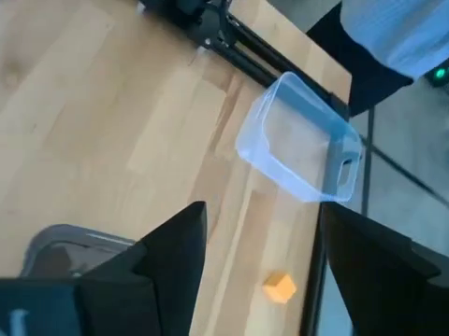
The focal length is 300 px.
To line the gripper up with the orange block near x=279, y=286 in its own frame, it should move 5.7 centimeters right and 26.0 centimeters down.
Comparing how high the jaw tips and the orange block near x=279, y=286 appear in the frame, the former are higher.
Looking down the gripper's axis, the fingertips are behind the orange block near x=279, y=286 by 25.2 centimeters.
